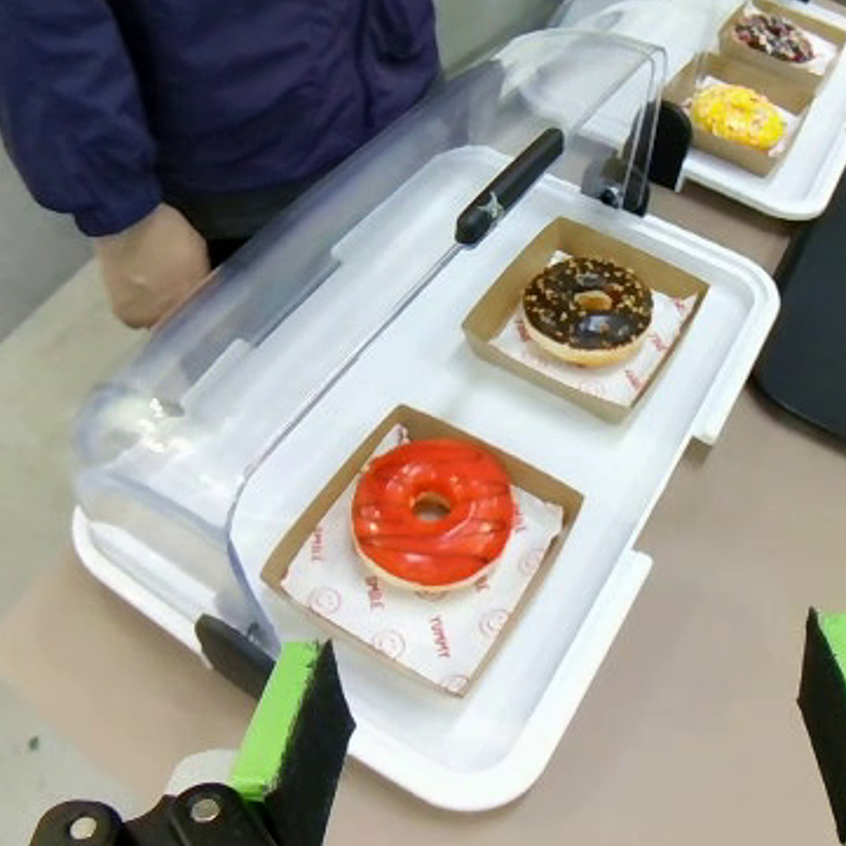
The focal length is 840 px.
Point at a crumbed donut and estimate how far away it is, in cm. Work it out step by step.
Location: (589, 310)
Opposite edges: (523, 311), (650, 311)
Size in pixels = 650 − 523 = 127 px
Real size ≈ 8.8 cm
Depth = focal length × real size ÷ size in pixels = 840 × 8.8 ÷ 127 = 58.2 cm
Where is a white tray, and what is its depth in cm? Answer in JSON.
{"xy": [469, 753], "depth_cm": 41.5}
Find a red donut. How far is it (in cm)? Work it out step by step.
Location: (434, 502)
Opposite edges: (352, 514), (512, 514)
Size in pixels = 512 − 352 = 160 px
Real size ≈ 9.0 cm
Depth = focal length × real size ÷ size in pixels = 840 × 9.0 ÷ 160 = 47.2 cm
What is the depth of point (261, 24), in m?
0.511
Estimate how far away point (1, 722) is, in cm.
108.6
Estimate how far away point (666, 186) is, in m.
0.701
